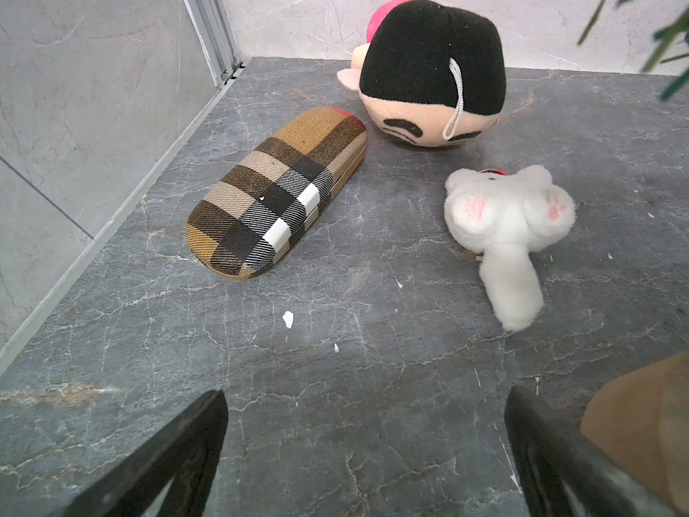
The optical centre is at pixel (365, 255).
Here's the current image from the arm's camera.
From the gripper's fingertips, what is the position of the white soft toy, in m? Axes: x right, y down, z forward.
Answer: (0.082, -0.063, 0.071)
